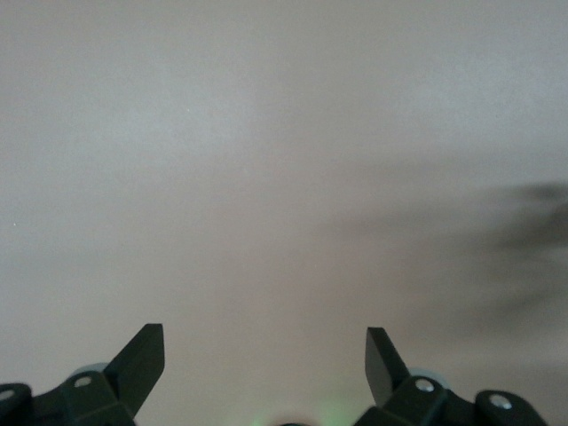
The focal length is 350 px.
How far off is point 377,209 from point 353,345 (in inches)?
10.54

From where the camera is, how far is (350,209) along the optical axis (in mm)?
601

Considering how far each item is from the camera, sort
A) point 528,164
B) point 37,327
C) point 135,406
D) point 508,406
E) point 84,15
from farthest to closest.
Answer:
1. point 37,327
2. point 528,164
3. point 84,15
4. point 135,406
5. point 508,406

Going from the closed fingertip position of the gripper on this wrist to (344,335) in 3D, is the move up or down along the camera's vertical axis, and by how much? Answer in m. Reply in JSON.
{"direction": "down", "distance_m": 0.164}

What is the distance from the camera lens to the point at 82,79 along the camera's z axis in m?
0.562

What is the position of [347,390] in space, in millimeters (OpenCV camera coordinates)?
(120, 342, 676)

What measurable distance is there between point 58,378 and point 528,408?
830 millimetres

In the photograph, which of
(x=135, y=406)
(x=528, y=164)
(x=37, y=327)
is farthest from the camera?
(x=37, y=327)

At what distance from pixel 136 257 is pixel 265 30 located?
0.450 m

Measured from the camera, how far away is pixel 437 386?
10.4 centimetres

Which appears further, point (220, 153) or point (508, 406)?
point (220, 153)

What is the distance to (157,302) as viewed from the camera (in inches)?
25.32

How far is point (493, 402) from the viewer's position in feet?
0.315

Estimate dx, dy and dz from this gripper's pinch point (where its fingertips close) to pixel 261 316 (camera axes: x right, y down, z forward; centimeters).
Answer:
(-3.7, 12.5, 48.1)

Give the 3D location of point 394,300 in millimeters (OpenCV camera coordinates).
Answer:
(199, 155, 635)

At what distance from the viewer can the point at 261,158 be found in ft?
1.918

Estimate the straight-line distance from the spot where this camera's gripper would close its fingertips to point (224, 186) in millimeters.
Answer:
456

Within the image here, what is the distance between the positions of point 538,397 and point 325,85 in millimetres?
724

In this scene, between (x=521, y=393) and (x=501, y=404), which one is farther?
(x=521, y=393)

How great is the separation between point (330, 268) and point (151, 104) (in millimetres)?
418

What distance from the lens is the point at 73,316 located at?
652 mm

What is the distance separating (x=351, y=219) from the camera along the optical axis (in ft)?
1.983

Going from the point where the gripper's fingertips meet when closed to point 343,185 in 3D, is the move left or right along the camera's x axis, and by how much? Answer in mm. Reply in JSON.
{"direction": "right", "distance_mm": 109}

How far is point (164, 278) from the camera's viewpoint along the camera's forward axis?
2.076 ft

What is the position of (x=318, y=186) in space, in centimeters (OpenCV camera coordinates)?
(5.4, -5.2, 59.3)

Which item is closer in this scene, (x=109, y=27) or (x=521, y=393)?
(x=109, y=27)

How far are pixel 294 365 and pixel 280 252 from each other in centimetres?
23.1
